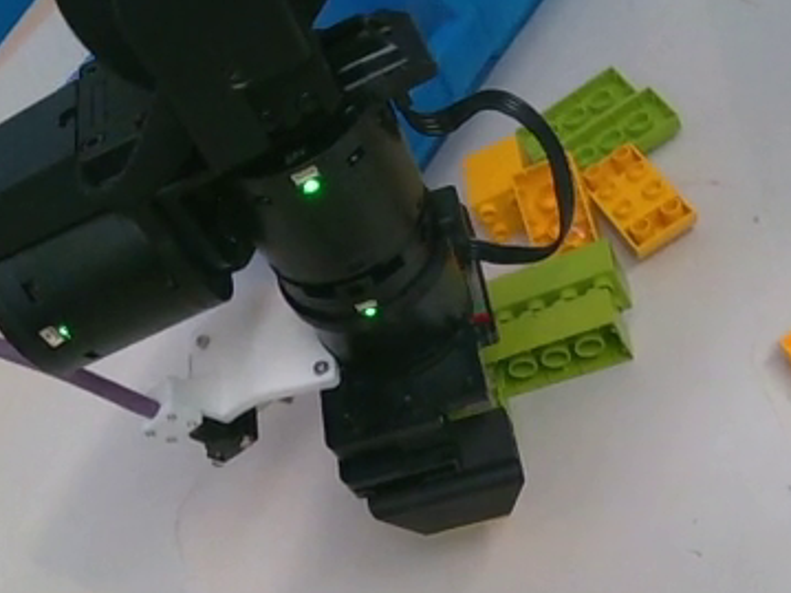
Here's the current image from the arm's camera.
Q: How wide do my fingers need to spread to hold the orange-yellow brick seen at (637, 199) in millimeters?
A: approximately 31 millimeters
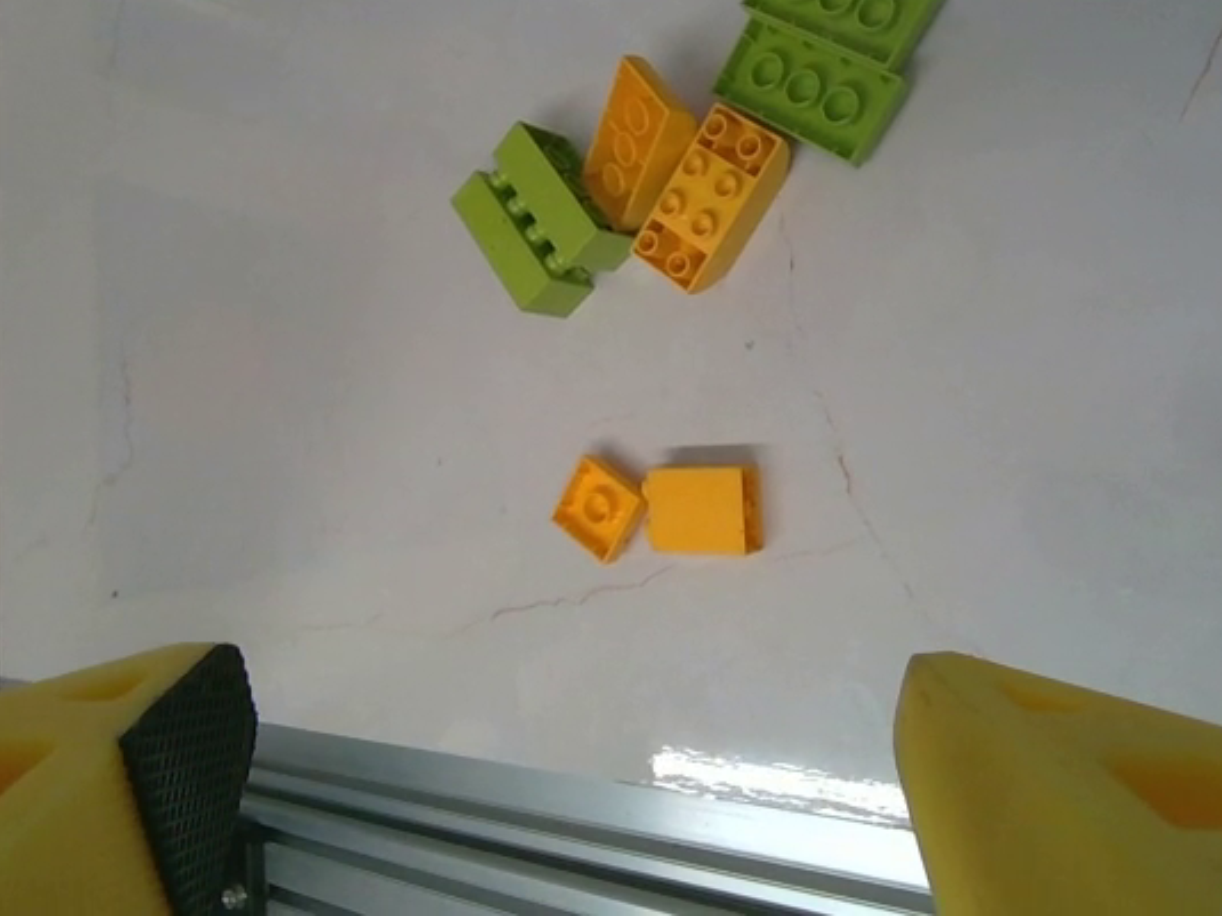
Q: How wide do my fingers need to spread to hold the lime green brick seen at (487, 206) in millimeters?
A: approximately 24 millimeters
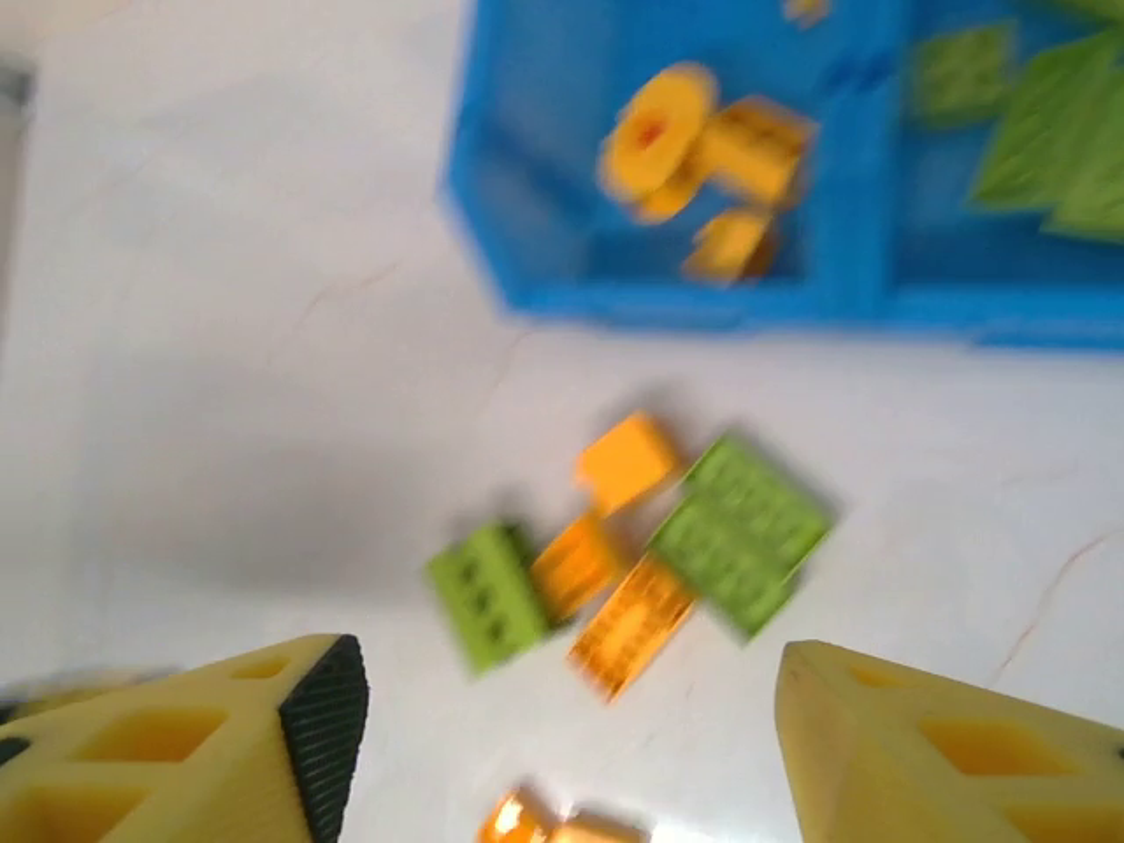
Q: How wide do my fingers need to spread to hold the lime green lego seen at (1031, 158) in millimeters?
A: approximately 29 millimeters
